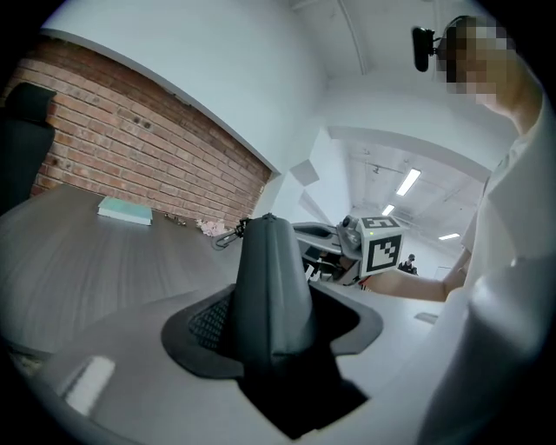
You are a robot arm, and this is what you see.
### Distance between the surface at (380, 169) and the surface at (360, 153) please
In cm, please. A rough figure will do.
I'd say 77 centimeters.

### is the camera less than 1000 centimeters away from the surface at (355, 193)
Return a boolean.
True

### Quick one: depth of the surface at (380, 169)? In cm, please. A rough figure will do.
Estimated at 274 centimeters.

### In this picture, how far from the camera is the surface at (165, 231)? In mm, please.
Around 501 millimeters.

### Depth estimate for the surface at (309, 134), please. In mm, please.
The surface at (309, 134) sits about 1143 millimeters away.

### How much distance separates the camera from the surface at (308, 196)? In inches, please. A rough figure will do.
About 73 inches.

